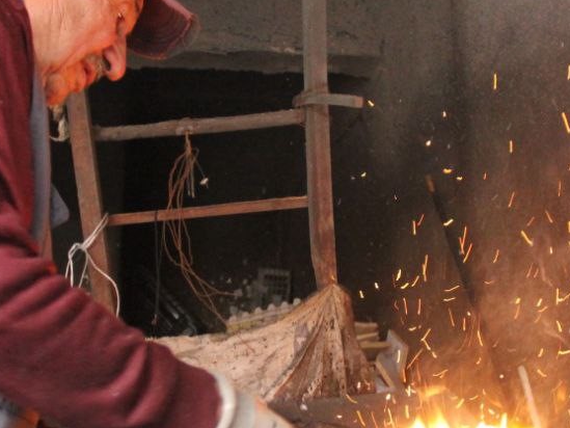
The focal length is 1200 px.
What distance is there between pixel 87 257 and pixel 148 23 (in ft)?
8.69

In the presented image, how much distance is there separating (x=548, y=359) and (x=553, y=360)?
0.15ft

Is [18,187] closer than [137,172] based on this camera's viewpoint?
Yes

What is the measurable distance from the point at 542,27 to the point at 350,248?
3.06 metres

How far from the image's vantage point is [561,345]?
4760 millimetres

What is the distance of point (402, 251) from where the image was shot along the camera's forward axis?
6725 mm

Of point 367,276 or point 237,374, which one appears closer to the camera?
point 237,374

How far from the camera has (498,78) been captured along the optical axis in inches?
209

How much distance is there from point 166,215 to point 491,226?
58.0 inches

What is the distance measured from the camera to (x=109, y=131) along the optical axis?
16.8 feet

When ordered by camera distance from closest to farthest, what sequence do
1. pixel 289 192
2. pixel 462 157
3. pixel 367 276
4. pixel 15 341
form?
pixel 15 341 → pixel 462 157 → pixel 367 276 → pixel 289 192

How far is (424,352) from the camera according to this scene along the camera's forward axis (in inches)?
247

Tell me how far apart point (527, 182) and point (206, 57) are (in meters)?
2.35

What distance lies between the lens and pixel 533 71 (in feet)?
16.3

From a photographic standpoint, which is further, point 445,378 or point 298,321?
point 445,378

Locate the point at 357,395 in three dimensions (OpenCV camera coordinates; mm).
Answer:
(279, 694, 4588)

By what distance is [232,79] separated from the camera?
8.48 m

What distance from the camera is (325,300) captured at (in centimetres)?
478

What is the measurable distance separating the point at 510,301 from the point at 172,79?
3941 mm

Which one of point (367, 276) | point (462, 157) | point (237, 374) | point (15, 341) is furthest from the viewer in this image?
point (367, 276)

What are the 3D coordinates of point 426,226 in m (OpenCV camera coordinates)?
(0.75, 0.07, 6.33)

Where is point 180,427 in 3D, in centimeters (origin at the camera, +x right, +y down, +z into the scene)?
(-15, 31, 174)

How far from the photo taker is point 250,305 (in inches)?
334
